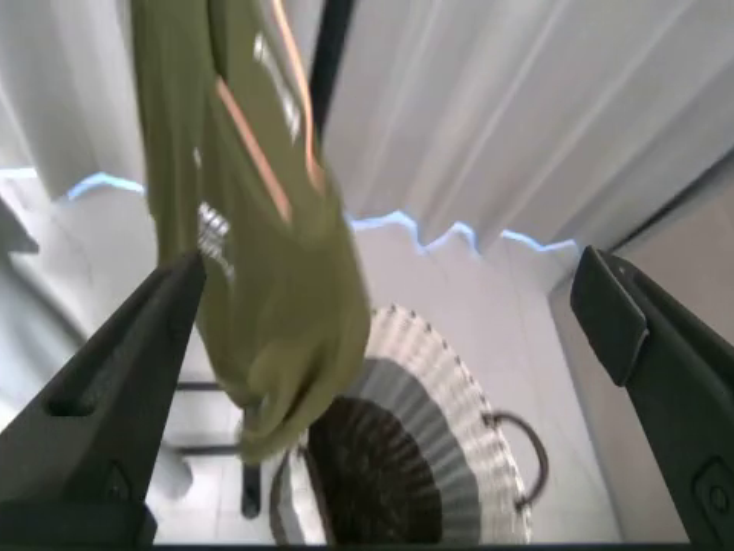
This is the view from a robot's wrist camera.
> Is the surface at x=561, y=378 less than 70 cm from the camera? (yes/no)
no
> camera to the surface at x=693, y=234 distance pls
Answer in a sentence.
The surface at x=693, y=234 is at a depth of 119 cm.
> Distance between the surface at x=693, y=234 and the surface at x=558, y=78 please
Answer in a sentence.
Measured in 3D, the distance from the surface at x=693, y=234 to the surface at x=558, y=78 is 50 cm.
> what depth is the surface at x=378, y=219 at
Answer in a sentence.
Along the camera's viewing axis, the surface at x=378, y=219 is 155 cm out.
